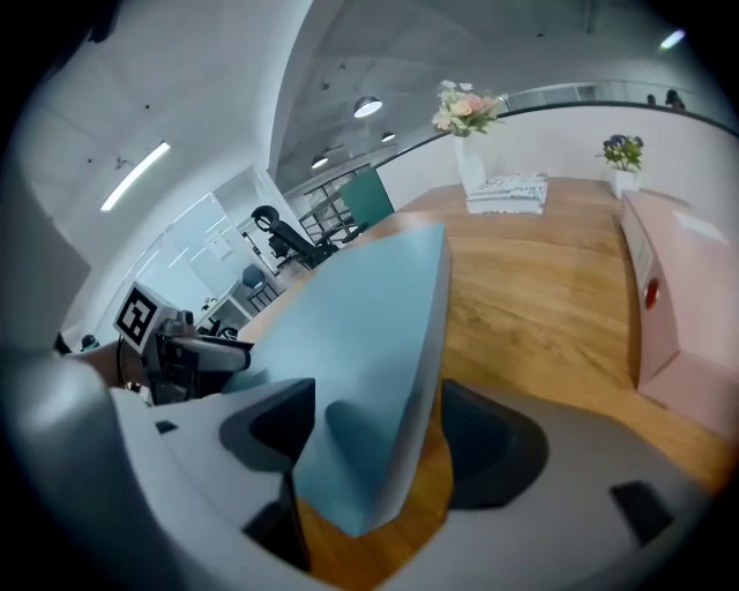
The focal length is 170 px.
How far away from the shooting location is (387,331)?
11.3cm

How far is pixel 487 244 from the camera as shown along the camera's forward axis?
0.846ft

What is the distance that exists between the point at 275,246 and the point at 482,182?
567.1 centimetres

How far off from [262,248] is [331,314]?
223.63 inches

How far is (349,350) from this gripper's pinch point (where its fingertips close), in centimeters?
2.0

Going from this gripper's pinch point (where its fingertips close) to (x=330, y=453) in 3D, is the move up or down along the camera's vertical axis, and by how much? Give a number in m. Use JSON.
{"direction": "down", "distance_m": 0.031}

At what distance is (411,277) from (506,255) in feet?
0.606

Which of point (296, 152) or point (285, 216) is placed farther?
point (296, 152)

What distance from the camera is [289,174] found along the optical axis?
452.4 cm

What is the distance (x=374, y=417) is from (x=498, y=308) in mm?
167

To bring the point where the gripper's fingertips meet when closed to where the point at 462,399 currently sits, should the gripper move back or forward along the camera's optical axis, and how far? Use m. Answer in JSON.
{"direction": "back", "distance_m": 0.044}

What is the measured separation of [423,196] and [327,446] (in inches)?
32.54

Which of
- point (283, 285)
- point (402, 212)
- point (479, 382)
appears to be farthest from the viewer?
point (283, 285)

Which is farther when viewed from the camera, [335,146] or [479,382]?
[335,146]

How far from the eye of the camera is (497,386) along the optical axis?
0.379 ft

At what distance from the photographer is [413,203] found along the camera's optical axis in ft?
2.176

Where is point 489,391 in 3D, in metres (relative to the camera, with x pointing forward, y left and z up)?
(0.058, -0.045, -0.040)

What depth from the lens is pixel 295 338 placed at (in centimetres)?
14.1

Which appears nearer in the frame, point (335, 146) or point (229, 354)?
point (229, 354)

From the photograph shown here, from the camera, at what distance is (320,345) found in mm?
124

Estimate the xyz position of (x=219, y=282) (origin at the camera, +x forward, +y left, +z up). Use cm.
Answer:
(255.3, 290.4, 20.6)

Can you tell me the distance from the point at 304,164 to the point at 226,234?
146.63 inches

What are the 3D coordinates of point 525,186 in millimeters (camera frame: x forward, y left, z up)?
(288, -340, 246)

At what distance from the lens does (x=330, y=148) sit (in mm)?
4527

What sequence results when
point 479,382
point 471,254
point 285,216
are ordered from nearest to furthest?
point 479,382
point 471,254
point 285,216

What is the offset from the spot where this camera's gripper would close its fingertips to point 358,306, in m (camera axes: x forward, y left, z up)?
(0.031, 0.008, 0.043)

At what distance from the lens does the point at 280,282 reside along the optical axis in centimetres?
328.4
